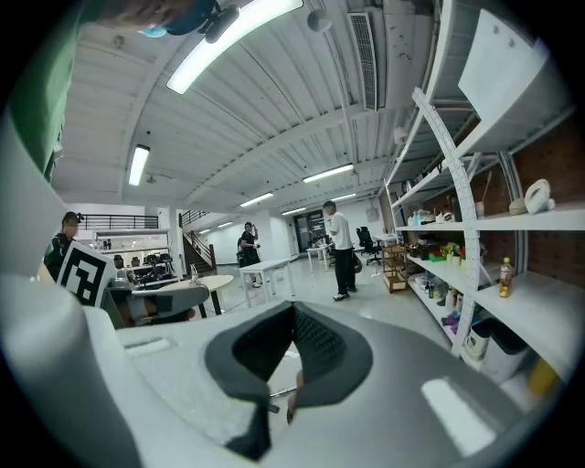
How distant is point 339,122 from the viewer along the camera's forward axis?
5.433 ft

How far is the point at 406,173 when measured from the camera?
67.93 inches

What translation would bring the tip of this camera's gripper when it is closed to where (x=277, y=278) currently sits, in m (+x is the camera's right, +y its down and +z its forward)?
(-0.490, 1.313, 3.945)

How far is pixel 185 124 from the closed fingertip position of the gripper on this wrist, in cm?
250.4

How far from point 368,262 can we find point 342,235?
258.6 cm

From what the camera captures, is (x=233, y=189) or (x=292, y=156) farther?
(x=233, y=189)

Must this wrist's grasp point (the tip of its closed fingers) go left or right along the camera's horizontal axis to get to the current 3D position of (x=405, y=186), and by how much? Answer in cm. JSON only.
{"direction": "right", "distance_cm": 157.2}

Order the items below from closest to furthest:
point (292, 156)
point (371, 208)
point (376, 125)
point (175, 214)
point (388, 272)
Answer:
point (376, 125)
point (388, 272)
point (292, 156)
point (175, 214)
point (371, 208)

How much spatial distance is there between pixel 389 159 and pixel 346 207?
7.874 feet

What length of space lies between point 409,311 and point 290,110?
312.0cm

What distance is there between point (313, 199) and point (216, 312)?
15.386 feet

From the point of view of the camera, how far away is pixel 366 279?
2777mm

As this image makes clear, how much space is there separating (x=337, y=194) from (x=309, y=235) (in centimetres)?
191.2

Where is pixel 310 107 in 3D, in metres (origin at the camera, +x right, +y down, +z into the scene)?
(0.237, -1.812, 1.558)

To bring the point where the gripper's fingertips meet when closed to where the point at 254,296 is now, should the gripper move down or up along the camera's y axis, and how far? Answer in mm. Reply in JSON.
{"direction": "down", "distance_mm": 1359}

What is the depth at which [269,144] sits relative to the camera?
6.988 feet

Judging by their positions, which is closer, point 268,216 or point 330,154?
point 330,154

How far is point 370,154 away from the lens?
9.761ft

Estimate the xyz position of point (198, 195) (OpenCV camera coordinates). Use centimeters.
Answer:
(-255.1, -103.1, 320.1)

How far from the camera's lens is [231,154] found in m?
2.29

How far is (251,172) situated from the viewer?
3117mm

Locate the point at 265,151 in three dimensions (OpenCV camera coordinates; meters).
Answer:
(-0.494, -1.441, 2.175)

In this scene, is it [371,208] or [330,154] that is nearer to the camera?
[330,154]

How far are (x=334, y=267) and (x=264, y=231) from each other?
2.80 metres

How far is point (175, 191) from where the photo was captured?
117.12 inches

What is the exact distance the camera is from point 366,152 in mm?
2851

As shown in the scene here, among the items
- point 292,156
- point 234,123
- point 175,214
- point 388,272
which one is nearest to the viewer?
point 234,123
